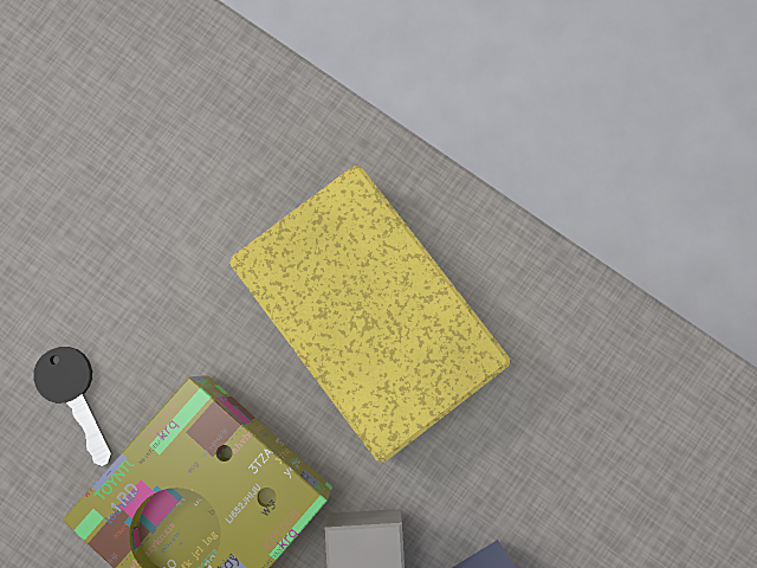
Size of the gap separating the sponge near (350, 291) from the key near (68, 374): 3 in
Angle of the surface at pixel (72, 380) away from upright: 90 deg
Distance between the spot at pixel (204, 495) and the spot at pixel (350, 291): 4 in
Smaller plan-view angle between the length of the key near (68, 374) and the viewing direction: 16 deg
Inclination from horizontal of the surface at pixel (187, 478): 0 deg
